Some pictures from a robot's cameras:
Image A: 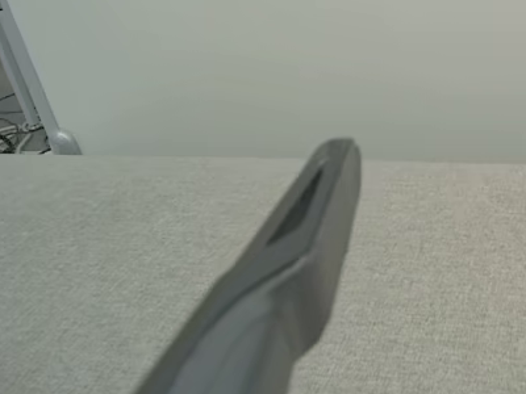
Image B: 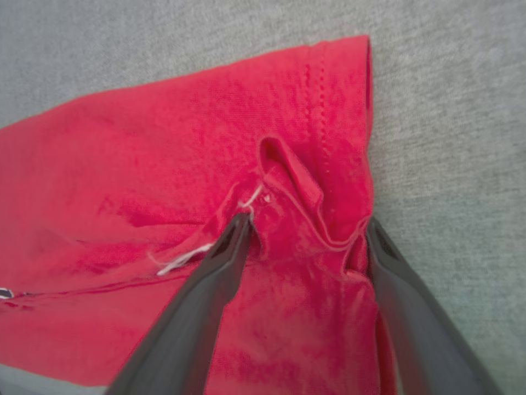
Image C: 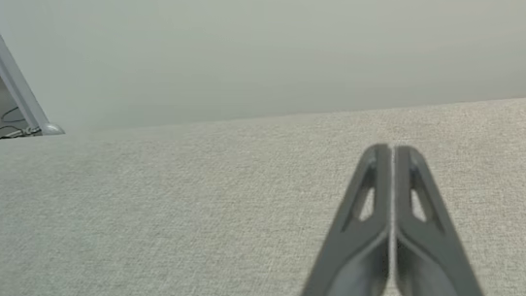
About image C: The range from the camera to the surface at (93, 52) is 0.823 m.
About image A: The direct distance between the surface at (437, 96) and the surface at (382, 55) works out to 0.075 m.
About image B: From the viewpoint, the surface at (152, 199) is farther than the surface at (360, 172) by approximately 0.040 m.
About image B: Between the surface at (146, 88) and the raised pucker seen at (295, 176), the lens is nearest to the raised pucker seen at (295, 176).
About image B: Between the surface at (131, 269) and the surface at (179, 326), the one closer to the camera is the surface at (179, 326).
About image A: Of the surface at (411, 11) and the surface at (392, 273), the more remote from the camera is the surface at (411, 11).
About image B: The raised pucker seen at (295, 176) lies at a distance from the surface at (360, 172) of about 0.021 m.
